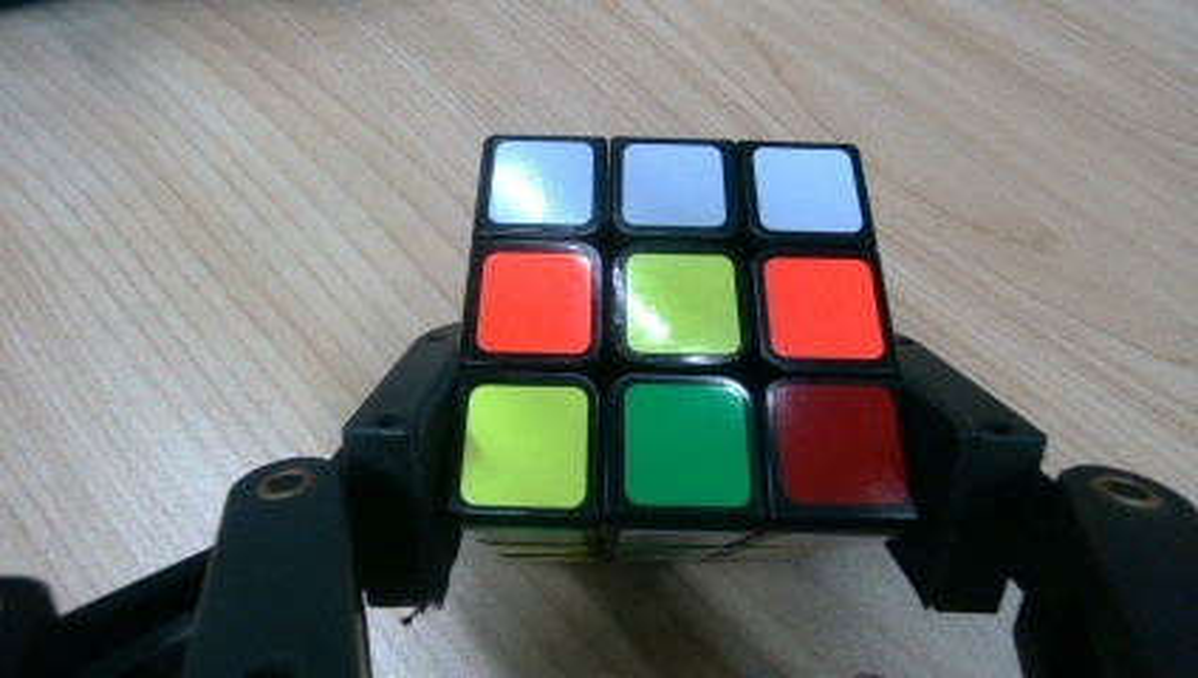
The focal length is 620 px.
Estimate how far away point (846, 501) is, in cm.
6.9
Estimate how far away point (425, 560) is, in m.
0.070
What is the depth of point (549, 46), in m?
0.176
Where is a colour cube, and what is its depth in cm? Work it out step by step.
Position in the image: (679, 326)
Endpoints: (461, 348), (894, 348)
Apparent size = 894 − 461 = 433 px
Actual size ≈ 5.4 cm
Distance from the camera = focal length × actual size / apparent size = 620 × 5.4 / 433 = 7.7 cm
